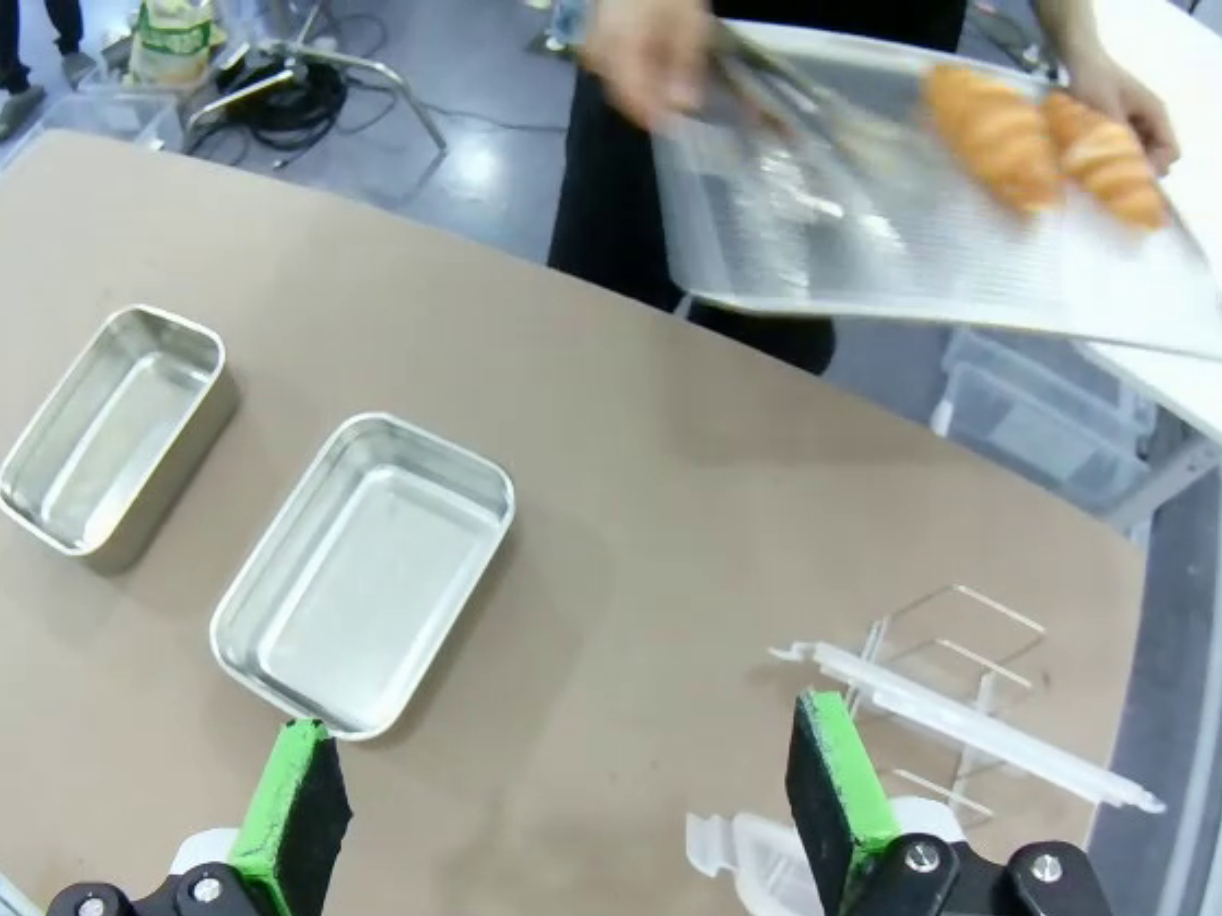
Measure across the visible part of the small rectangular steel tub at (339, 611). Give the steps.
True size ≈ 12.6 cm
Edge pixels: (274, 521), (450, 622)
Size in pixels = √((450 - 274)² + (622 - 521)²) = 203 px
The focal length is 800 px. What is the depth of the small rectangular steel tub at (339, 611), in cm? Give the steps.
Depth = focal length · true size / size in pixels = 800 · 12.6 / 203 = 49.7 cm
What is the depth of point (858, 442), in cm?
53.6
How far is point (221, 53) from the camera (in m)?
1.831
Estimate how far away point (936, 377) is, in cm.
159.5
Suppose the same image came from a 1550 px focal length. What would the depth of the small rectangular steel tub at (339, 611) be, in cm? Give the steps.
Depth = focal length · true size / size in pixels = 1550 · 12.6 / 203 = 96.2 cm
